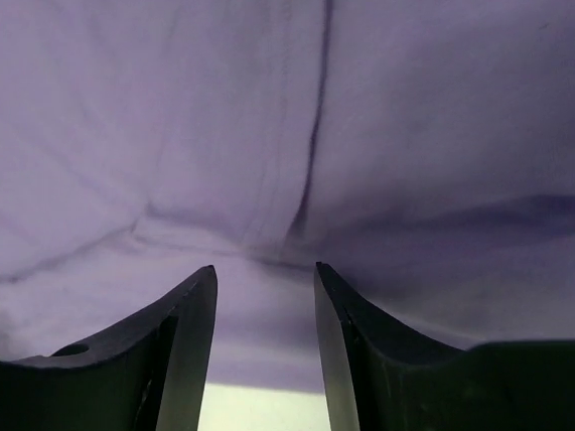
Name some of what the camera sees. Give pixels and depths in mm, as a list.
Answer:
- shirt (288,158): 139 mm

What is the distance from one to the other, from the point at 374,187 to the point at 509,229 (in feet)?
0.14

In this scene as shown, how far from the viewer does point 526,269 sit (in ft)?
0.42

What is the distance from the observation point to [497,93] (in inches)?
4.18

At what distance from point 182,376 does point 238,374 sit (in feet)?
0.45

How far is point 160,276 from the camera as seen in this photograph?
0.663ft

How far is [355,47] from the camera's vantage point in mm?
111

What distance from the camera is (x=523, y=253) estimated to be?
12.5cm

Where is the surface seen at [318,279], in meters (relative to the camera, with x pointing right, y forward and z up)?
(0.011, 0.137, -0.022)

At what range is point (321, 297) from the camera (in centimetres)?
12.9

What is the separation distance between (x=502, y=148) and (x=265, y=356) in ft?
0.50

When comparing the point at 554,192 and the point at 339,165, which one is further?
the point at 339,165

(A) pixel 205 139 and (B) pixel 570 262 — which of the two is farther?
(A) pixel 205 139

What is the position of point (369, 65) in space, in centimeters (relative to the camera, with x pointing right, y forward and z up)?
(2.3, 11.3, 4.2)

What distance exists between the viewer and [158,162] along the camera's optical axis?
165mm

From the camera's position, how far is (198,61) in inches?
5.18

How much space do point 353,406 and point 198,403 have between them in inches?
2.32

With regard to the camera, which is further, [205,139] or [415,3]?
[205,139]
